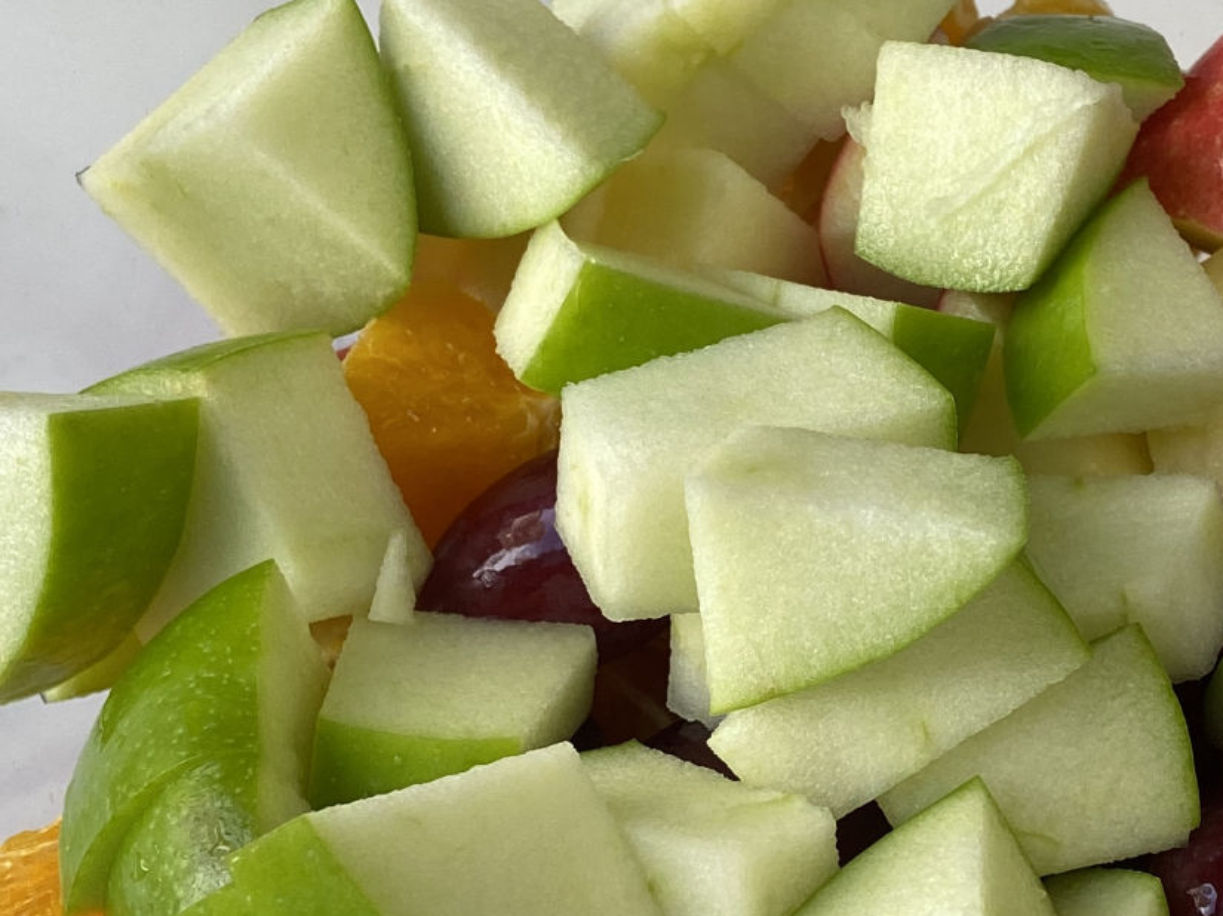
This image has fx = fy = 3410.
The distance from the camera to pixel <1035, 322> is 32.9 centimeters.
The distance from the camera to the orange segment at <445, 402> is 34.6 centimeters.
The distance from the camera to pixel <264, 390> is 32.6 centimeters.
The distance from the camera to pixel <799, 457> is 30.7 centimeters.
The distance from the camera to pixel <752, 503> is 30.4 centimeters.
